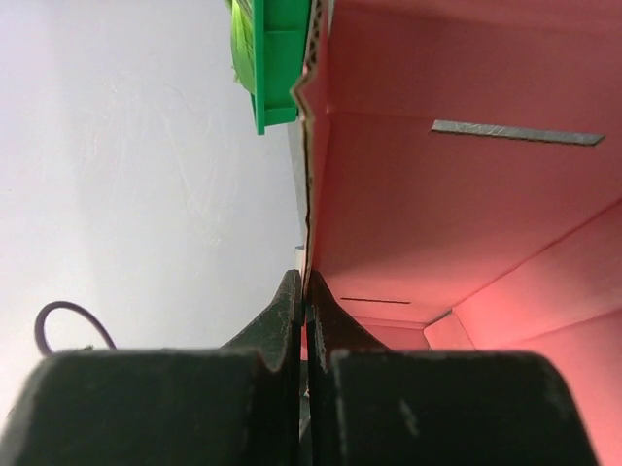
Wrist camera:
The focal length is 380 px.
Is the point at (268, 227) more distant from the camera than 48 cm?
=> yes
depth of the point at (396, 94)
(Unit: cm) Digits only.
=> 8.7
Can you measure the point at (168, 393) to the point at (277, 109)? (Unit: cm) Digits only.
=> 52.4
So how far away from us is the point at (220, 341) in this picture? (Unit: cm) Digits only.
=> 75.2
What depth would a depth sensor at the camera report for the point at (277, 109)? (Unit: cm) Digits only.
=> 52.1
